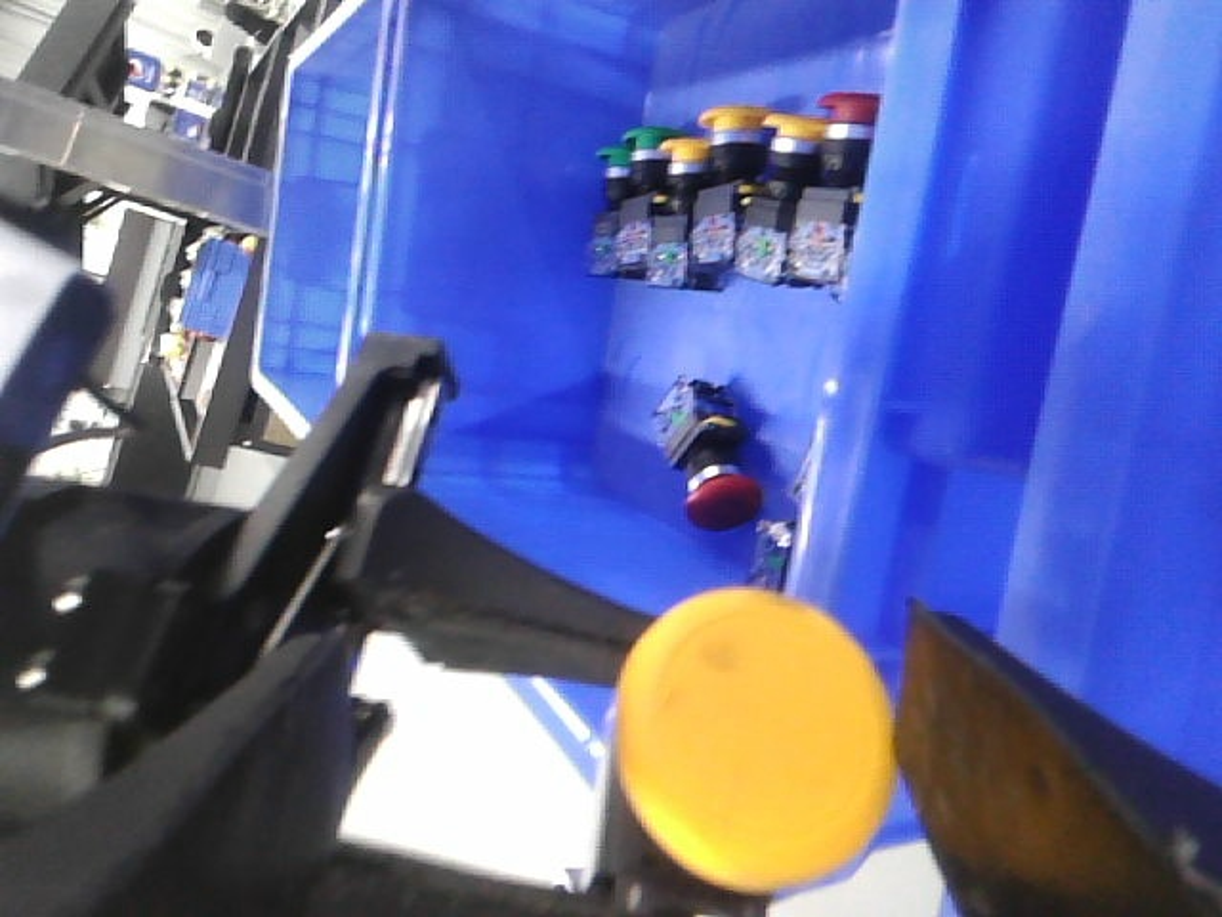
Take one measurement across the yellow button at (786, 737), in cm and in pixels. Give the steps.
True size ≈ 3.3 cm
Edges: (618, 750), (890, 730)
Size in the image = √((890 - 618)² + (750 - 730)²) = 273 px
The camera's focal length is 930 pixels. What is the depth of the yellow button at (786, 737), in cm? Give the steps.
Depth = focal length × true size / size in the image = 930 × 3.3 / 273 = 11.2 cm
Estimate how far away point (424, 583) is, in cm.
16.2
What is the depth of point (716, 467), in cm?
43.6
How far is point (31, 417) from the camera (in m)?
0.149
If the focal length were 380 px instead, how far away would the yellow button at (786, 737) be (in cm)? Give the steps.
Depth = focal length × true size / size in the image = 380 × 3.3 / 273 = 4.6 cm
